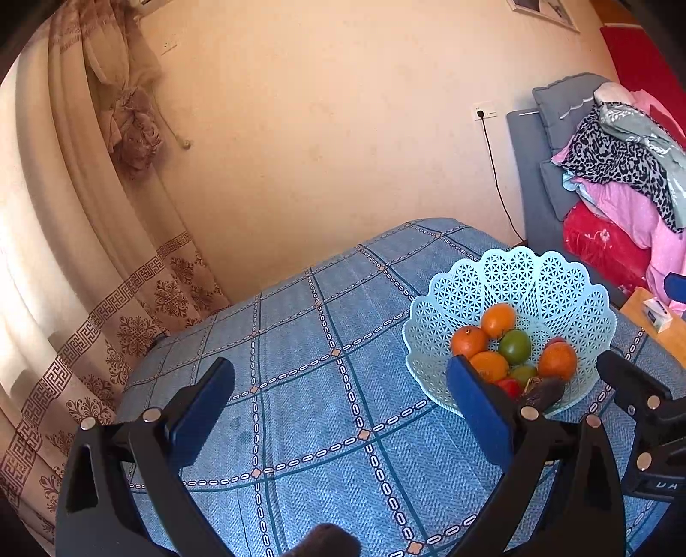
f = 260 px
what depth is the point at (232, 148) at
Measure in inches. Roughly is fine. ~36 in
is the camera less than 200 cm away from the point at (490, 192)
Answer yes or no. Yes
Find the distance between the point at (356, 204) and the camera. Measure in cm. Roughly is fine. ~113 cm
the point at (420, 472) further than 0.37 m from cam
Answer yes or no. No
